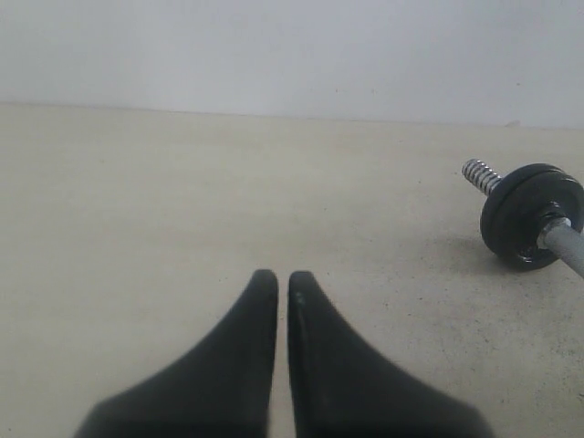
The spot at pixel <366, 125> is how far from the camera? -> roughly 66.6 centimeters
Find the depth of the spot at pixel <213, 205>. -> roughly 46.9 centimeters
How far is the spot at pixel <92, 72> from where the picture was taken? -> roughly 61.8 centimeters
